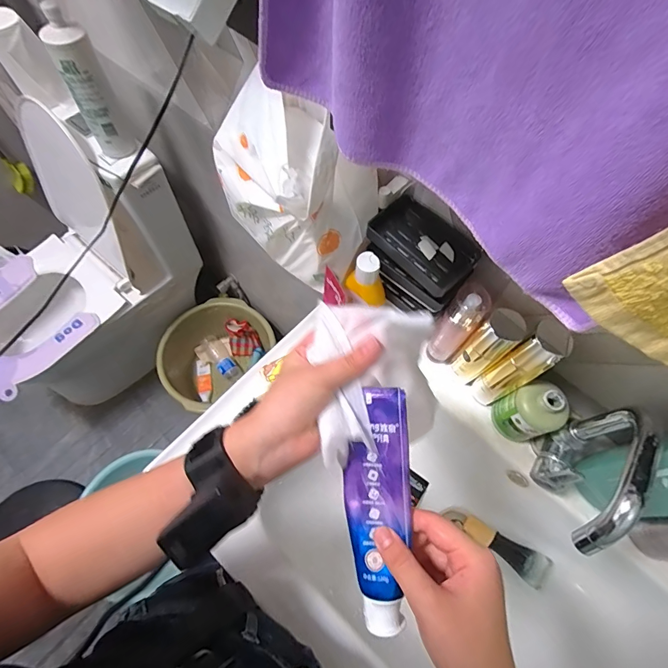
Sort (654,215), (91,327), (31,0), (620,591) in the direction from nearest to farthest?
(654,215) < (620,591) < (31,0) < (91,327)

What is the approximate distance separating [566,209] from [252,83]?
0.37 m

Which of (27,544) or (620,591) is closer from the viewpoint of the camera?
(27,544)

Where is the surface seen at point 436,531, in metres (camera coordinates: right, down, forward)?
(0.073, 0.141, 0.285)

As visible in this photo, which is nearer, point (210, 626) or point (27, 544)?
point (27, 544)

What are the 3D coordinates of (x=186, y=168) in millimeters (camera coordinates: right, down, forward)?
(-357, -400, 966)

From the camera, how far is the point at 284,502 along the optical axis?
60.9cm

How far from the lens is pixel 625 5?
6.66 inches

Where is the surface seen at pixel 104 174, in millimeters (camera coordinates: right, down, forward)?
(-503, -349, 876)

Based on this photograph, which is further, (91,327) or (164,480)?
(91,327)

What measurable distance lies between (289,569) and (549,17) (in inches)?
23.24

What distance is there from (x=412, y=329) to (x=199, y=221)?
3.287 ft

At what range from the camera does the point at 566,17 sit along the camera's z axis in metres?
0.19

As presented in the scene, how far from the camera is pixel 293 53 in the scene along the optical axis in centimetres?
30.3

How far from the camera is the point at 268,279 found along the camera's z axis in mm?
1348

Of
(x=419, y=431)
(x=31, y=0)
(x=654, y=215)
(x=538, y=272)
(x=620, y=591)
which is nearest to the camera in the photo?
(x=654, y=215)

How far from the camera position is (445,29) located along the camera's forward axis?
0.767 feet

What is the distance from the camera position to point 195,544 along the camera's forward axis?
0.26m

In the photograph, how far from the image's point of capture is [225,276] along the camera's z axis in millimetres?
1316

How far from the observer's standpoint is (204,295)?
134.9 centimetres

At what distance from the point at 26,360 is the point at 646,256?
1.29 m

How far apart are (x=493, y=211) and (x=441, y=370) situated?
38.7 centimetres

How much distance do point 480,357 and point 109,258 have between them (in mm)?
1081
